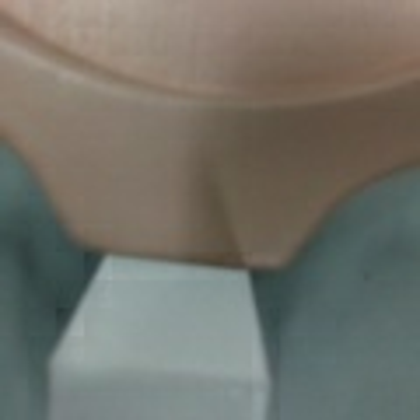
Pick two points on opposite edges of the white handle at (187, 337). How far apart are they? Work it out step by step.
Physical size ~ 1.9 cm
Endpoints: (64, 337), (260, 337)
Apparent size = 260 - 64 = 196 px
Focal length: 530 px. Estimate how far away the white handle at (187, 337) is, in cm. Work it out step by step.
Depth = focal length * physical size / apparent size = 530 * 1.9 / 196 = 5.1 cm
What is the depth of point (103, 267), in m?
0.065
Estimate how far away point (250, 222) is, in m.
0.068
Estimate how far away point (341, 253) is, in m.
0.089
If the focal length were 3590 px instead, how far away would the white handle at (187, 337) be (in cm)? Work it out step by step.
Depth = focal length * physical size / apparent size = 3590 * 1.9 / 196 = 34.8 cm
